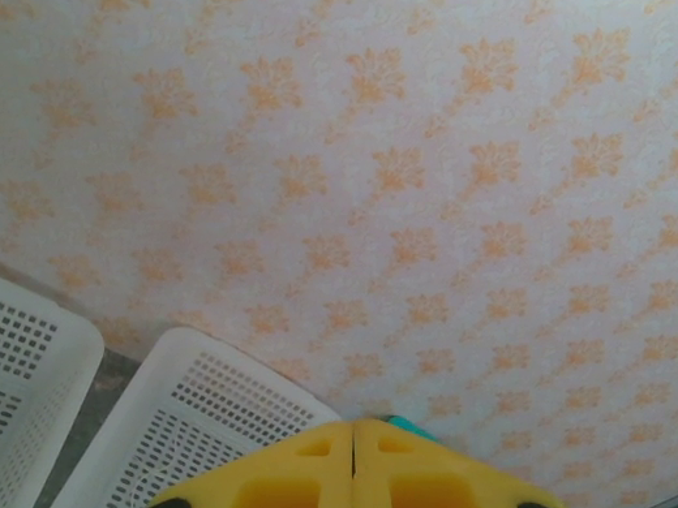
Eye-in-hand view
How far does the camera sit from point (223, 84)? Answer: The camera is 448mm from point (223, 84).
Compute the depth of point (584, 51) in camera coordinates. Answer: I'd say 426mm.
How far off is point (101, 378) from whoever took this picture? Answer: Somewhere near 619mm.
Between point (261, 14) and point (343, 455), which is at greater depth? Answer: point (261, 14)
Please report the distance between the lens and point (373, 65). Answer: Somewhere near 436mm.
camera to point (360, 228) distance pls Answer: It's roughly 537mm from the lens.
